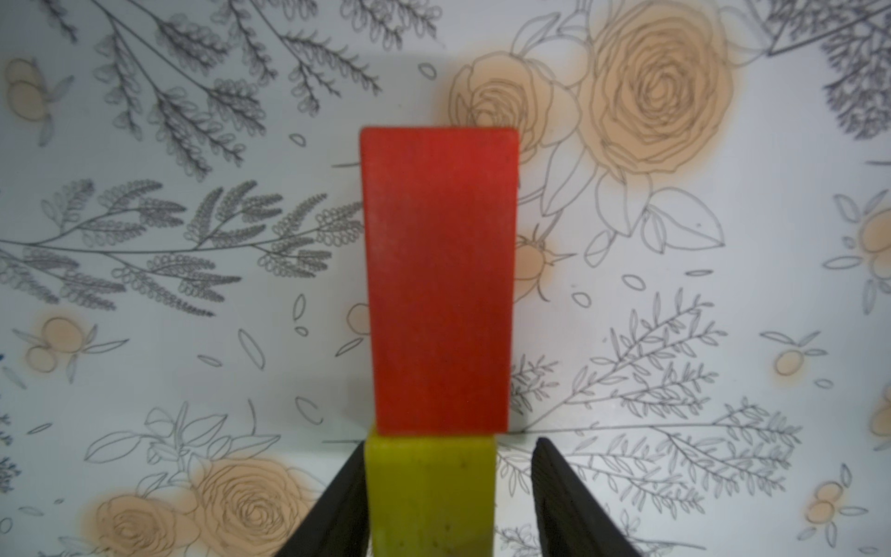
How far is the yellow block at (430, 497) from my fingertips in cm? approx 2.4 centimeters
